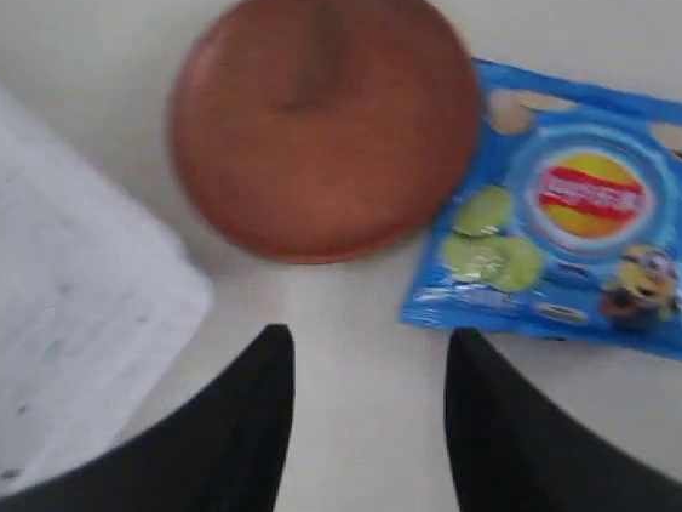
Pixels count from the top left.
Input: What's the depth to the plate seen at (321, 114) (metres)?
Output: 0.292 meters
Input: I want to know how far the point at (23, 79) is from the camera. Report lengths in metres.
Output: 0.307 meters
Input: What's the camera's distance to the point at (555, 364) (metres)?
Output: 0.271 meters
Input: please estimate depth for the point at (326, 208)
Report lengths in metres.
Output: 0.282 meters
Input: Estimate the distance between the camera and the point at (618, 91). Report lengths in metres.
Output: 0.272 meters
